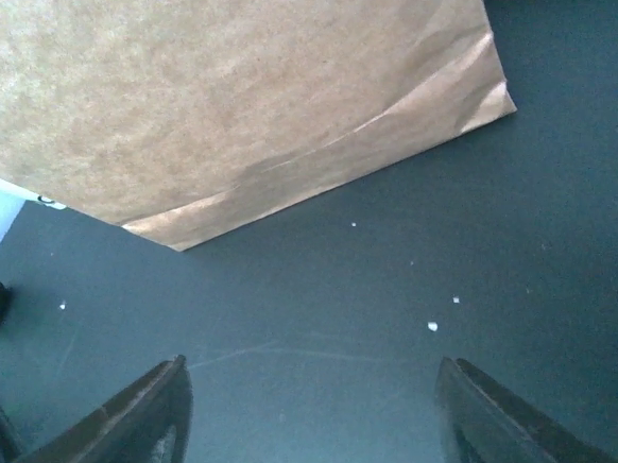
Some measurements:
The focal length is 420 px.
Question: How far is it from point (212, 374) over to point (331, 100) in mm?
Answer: 186 millimetres

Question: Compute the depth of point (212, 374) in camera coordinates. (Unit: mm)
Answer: 269 millimetres

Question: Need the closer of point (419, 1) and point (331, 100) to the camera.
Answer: point (419, 1)

